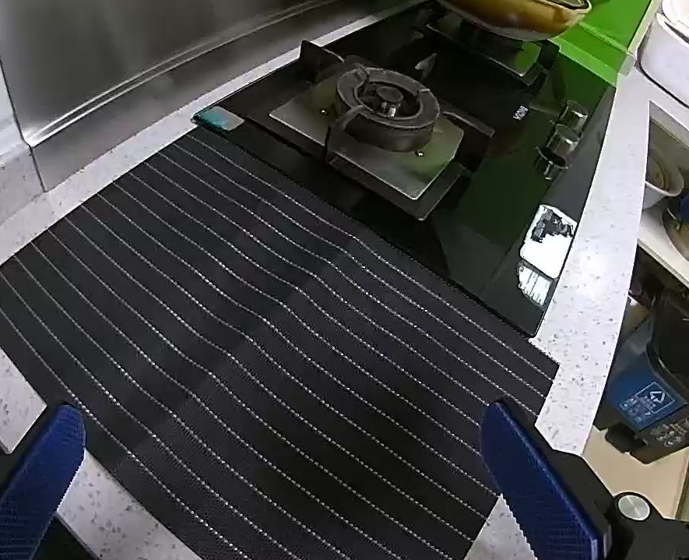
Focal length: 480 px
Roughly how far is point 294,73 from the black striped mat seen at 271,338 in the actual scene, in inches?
15in
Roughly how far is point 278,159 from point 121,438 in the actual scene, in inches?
12in
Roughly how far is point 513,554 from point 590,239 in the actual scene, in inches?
14in
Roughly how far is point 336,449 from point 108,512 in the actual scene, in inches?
6in
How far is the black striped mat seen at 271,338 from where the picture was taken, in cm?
36cm
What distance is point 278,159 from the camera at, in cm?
47cm
